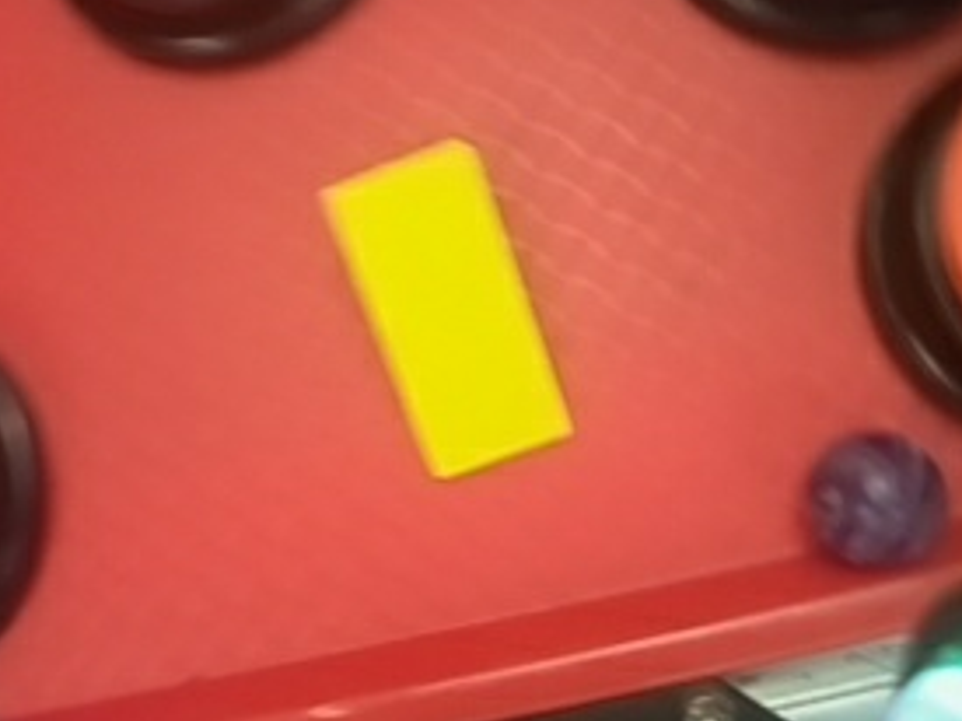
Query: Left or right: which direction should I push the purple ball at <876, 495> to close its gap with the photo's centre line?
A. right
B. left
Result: B
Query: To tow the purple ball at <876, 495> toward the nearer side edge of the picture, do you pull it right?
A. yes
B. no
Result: A
